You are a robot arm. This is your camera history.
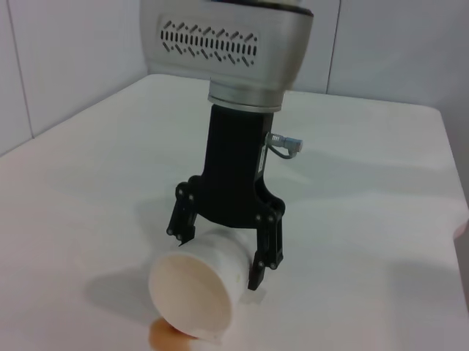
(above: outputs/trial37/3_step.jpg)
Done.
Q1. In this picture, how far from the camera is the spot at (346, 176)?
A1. Roughly 0.588 meters.

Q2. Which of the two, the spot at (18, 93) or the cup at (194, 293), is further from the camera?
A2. The spot at (18, 93).

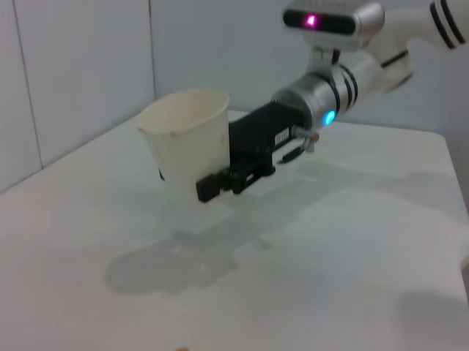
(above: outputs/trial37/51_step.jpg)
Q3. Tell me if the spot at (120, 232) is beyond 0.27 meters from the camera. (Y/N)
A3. Y.

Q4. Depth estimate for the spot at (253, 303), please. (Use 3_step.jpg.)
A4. Roughly 0.379 meters.

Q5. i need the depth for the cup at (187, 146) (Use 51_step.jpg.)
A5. Roughly 0.344 meters.

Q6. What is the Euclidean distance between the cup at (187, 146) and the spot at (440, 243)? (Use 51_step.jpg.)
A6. Roughly 0.338 meters.

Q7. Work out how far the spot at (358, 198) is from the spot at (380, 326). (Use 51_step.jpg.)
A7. Roughly 0.242 meters.

